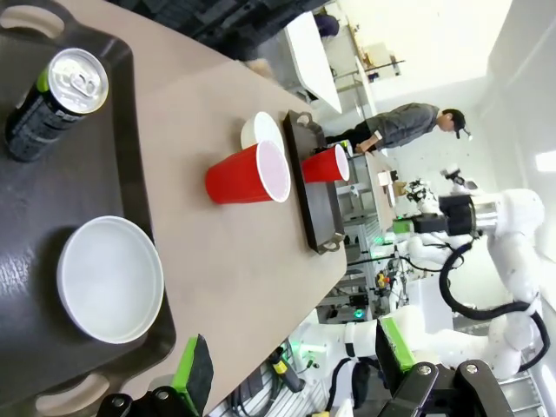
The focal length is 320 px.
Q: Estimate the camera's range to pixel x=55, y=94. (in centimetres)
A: 17.4 cm, roughly.
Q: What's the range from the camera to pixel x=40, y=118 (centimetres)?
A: That's 18.8 cm.
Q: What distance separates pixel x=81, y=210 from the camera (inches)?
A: It's 11.3 in away.
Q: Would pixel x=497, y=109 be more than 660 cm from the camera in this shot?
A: No.
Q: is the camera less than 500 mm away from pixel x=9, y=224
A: Yes.
